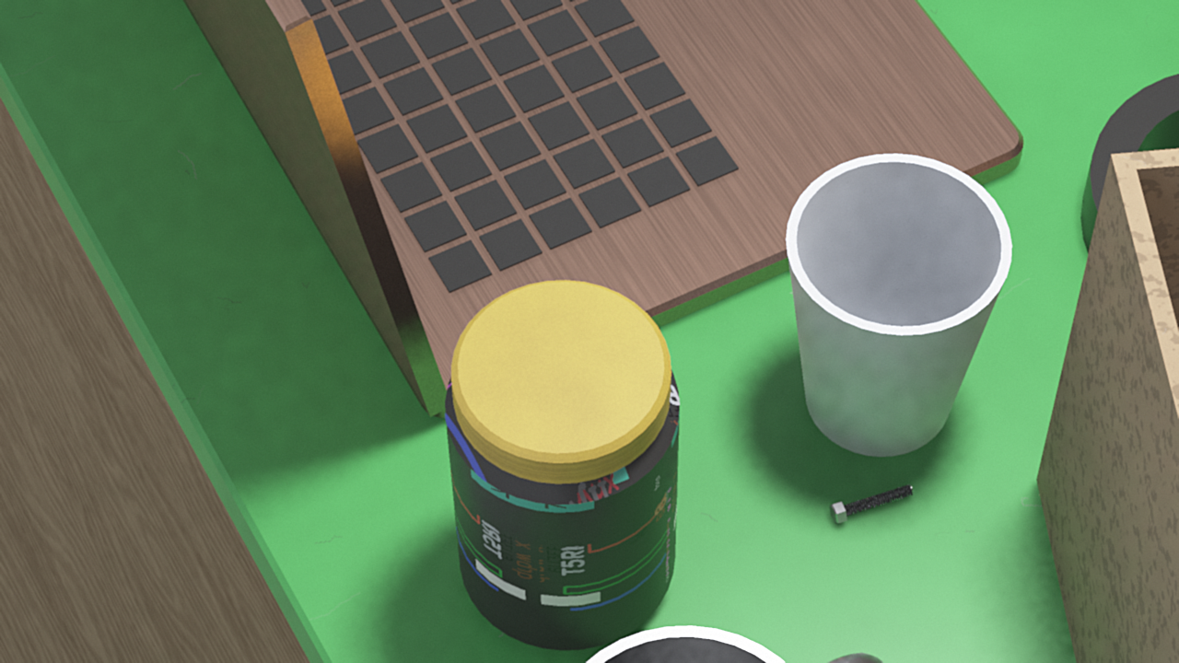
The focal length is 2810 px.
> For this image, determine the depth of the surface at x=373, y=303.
90.3 cm
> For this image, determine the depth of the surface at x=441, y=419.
92.5 cm
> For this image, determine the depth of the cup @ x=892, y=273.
91.4 cm
